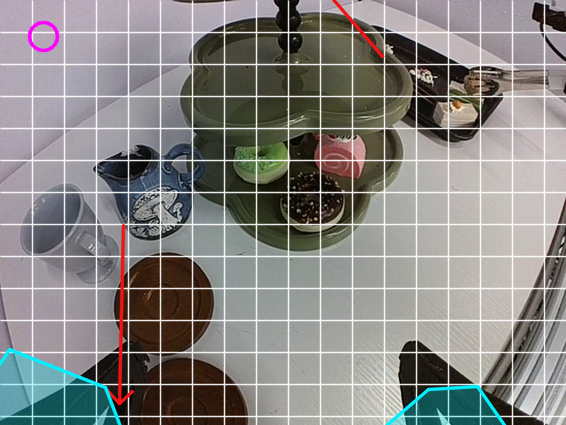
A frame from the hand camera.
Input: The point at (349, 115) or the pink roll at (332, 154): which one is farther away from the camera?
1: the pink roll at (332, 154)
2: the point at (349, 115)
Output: 1
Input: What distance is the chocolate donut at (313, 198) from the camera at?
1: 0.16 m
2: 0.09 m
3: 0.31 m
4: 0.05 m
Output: 3
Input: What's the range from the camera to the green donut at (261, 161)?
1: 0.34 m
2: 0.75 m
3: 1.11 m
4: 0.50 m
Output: 1
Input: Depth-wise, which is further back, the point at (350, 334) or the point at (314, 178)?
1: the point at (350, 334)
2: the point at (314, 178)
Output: 2
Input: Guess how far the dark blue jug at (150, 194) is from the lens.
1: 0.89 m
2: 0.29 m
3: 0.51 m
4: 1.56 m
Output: 2
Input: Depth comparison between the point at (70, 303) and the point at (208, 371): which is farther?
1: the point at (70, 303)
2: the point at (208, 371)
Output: 1
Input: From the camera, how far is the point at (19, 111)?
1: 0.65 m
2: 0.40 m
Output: 2
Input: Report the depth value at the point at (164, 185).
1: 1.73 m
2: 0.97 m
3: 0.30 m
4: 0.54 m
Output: 3
